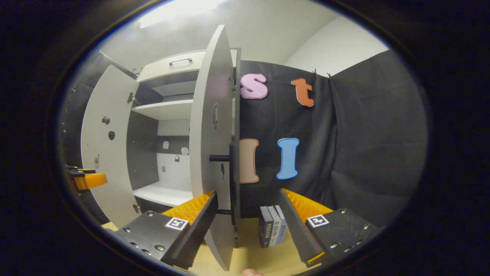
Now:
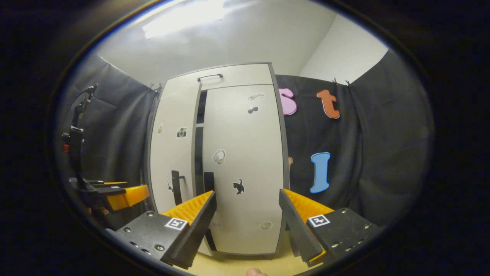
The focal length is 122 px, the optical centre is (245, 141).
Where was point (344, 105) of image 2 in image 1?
[320, 95]
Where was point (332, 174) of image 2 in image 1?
[300, 162]
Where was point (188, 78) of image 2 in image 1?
[162, 62]
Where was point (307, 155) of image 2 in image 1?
[274, 139]
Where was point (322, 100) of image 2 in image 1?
[297, 87]
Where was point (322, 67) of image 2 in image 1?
[306, 58]
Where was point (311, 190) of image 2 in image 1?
[278, 176]
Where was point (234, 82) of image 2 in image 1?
[201, 66]
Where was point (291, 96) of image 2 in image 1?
[263, 81]
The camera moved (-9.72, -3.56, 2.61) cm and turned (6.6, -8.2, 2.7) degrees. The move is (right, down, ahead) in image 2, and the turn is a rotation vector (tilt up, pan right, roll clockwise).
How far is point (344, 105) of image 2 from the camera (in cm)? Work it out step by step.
In image 1: (320, 95)
Lens distortion: too large to triangulate
Estimated depth ≈ 70.5 cm
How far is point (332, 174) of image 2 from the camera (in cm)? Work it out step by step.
In image 1: (300, 162)
Lens distortion: too large to triangulate
Estimated depth ≈ 64.6 cm
